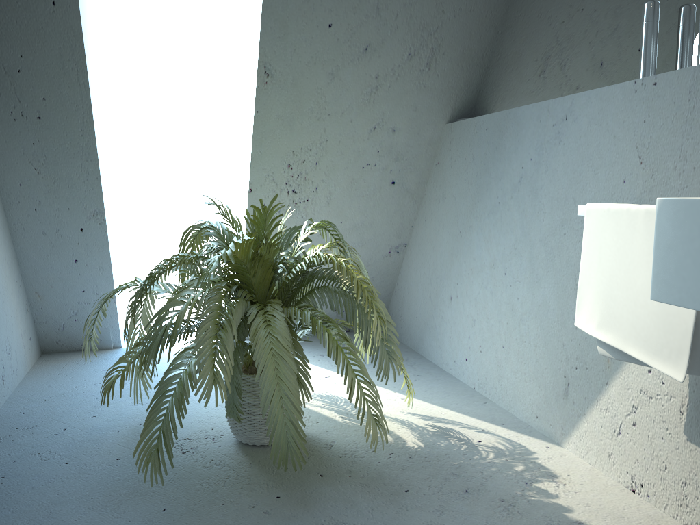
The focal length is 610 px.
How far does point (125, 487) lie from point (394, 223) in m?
1.96

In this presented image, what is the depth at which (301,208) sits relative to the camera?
3.11 meters

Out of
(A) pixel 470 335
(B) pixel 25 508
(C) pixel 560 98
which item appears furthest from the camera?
(A) pixel 470 335

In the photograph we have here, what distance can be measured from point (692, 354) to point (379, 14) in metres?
1.78

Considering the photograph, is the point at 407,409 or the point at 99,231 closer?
the point at 407,409

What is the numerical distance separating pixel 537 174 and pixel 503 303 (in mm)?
563

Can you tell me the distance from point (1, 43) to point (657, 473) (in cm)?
263

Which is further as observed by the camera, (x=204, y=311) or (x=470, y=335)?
(x=470, y=335)

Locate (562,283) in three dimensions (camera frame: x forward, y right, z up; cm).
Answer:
(213, 74, -7)

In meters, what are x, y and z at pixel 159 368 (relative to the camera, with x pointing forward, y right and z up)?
(3.11, -0.98, -0.54)

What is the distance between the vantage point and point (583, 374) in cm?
204

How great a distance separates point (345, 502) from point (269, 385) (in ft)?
1.34

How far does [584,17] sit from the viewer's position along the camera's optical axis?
2147 millimetres

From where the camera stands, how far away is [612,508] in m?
1.74

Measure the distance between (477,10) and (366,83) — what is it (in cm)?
56

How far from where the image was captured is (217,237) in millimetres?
2208

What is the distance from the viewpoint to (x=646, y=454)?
177 cm

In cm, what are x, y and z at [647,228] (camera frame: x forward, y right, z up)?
(147, 72, 8)

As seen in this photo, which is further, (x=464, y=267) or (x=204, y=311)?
(x=464, y=267)

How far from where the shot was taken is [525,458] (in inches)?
81.4

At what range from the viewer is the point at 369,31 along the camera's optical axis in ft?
8.33

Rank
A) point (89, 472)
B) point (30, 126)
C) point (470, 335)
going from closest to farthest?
point (89, 472) < point (30, 126) < point (470, 335)

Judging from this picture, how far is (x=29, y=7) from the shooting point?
218 centimetres
